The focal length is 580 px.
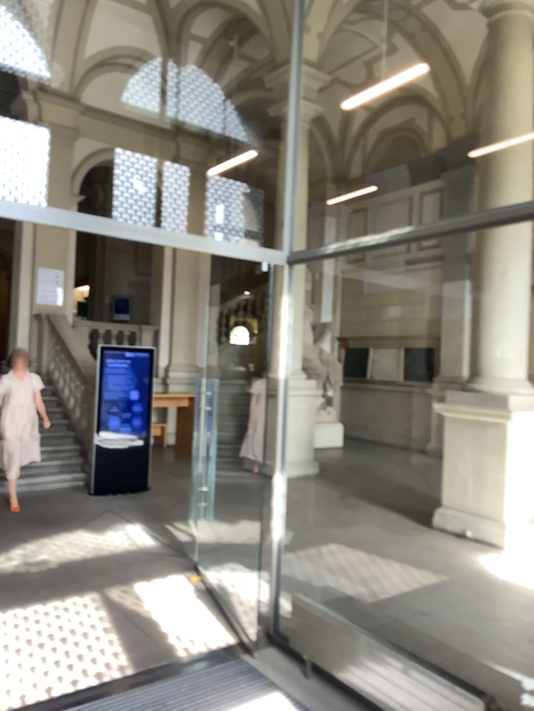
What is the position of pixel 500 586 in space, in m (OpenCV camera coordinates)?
(1.78, 1.81, 4.41)

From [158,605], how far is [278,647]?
896mm

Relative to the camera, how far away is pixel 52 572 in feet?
14.1

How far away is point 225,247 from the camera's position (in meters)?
3.41

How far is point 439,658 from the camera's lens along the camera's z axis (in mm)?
3338

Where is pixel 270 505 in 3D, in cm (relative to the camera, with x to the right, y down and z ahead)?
(2, 97, 357)

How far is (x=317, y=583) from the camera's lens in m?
4.39

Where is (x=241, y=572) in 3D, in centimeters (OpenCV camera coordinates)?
(-19, 175, 452)

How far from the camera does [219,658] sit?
10.6 feet

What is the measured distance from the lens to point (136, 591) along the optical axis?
403 cm

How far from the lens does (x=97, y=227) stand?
114 inches

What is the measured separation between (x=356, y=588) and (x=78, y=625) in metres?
1.97

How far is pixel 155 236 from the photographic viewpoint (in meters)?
3.18

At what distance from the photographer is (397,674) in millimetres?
2521
